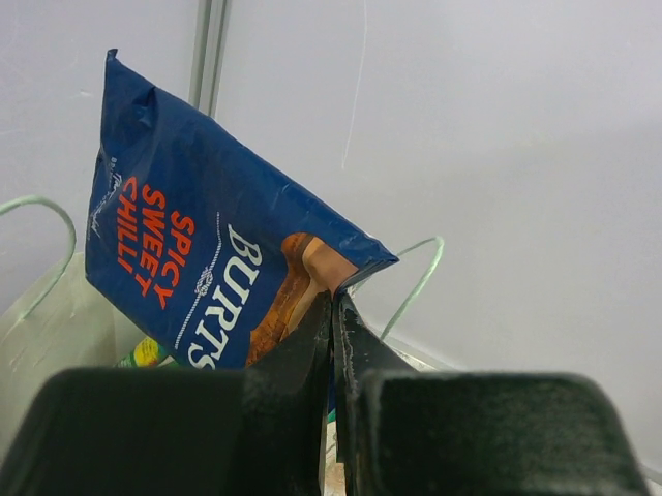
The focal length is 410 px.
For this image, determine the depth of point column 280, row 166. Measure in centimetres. Roughly 62.5cm
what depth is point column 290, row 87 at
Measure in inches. Roughly 22.1in
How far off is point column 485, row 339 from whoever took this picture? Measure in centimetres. Roughly 63.6cm
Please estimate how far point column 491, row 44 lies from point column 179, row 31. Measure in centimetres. Roughly 38.7cm
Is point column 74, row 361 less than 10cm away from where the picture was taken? No
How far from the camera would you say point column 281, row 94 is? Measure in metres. Roughly 0.572m
